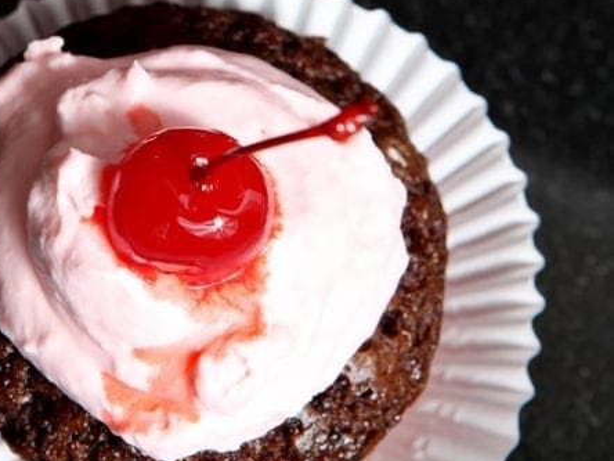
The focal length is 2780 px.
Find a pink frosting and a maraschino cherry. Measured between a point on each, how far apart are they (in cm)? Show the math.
Pink frosting: pixel (159, 319), depth ≈ 33.7 cm
Maraschino cherry: pixel (202, 197), depth ≈ 32.9 cm
Difference across the image ≈ 1.6 cm
Depth difference = 33.7 − 32.9 = 0.8 cm
Total distance = √(difference across the image² + depth difference²) = √(1.6² + 0.8²) = 1.8 cm
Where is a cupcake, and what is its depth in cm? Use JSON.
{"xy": [185, 260], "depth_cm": 33.3}
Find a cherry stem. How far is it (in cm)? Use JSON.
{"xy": [327, 129], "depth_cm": 32.3}
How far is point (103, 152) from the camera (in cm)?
34.6
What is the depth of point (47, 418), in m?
0.356
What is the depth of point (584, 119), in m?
0.410
